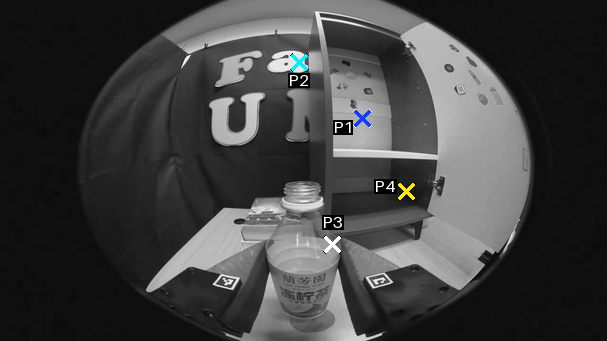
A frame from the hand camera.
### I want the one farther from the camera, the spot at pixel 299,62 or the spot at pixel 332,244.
the spot at pixel 299,62

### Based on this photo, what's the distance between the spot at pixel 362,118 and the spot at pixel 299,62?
around 517 millimeters

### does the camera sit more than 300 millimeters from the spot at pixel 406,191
yes

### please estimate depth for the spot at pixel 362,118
around 550 millimeters

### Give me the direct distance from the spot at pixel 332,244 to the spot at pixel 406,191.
around 524 millimeters

